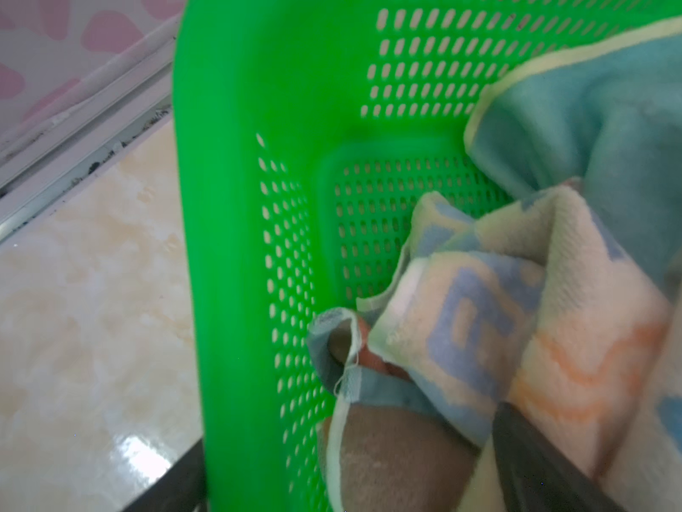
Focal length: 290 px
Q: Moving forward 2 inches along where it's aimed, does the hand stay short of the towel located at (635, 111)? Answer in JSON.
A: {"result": true}
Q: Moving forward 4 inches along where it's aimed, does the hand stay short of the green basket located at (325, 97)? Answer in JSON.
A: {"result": false}
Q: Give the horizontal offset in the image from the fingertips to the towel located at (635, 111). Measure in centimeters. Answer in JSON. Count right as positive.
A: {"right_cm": 11.9}
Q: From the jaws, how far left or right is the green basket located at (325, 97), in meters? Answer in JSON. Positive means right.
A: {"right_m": -0.018}
